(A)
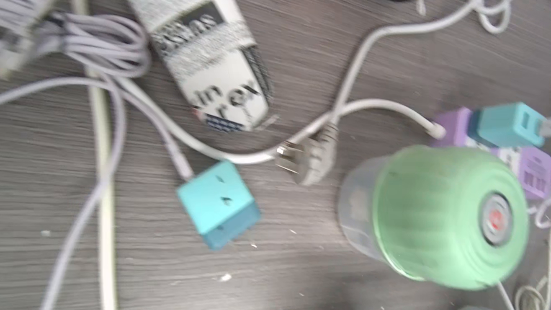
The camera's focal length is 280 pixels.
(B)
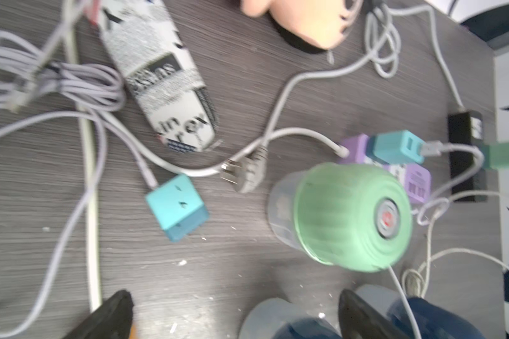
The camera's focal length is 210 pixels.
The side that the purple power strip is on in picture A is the right.
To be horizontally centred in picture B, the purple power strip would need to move left.
